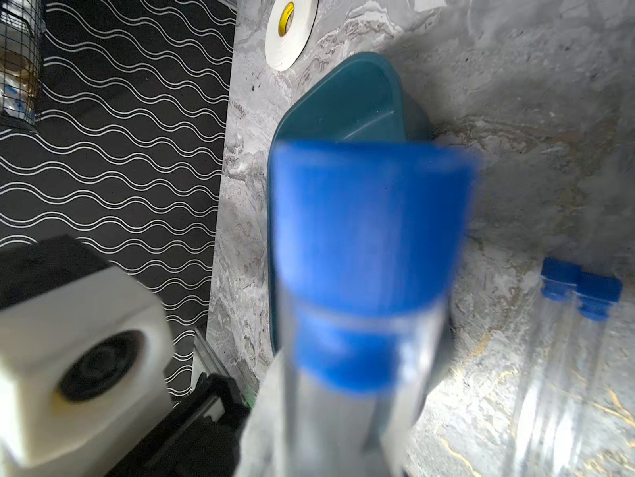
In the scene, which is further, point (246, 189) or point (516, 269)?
point (246, 189)

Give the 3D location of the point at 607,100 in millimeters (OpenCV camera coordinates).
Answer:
(153, -67, 133)

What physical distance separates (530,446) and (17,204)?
72.4cm

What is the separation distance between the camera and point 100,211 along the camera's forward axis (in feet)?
1.753

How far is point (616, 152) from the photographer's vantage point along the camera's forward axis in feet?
0.425

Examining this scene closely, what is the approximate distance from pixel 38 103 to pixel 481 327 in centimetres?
59.7

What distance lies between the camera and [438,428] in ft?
0.217

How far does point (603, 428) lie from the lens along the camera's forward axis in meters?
0.131

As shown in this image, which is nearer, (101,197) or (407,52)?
(407,52)

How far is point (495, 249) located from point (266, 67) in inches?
17.24

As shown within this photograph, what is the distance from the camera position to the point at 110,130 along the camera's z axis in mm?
527

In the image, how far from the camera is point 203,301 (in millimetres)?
682

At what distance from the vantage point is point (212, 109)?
0.629 metres

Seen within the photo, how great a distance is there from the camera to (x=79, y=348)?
2.53 inches

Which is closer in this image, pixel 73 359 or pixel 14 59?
pixel 73 359

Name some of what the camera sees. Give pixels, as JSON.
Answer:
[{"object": "clear test tube", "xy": [371, 231]}]

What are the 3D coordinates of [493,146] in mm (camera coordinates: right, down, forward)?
(119, -58, 174)

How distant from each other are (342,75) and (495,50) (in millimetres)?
107
